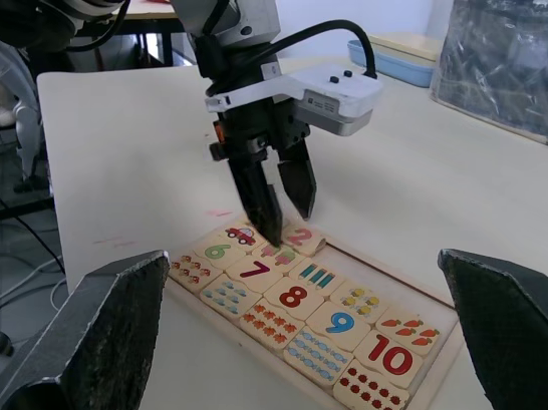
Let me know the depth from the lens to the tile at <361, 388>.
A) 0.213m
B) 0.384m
A
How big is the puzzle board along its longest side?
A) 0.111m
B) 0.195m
B
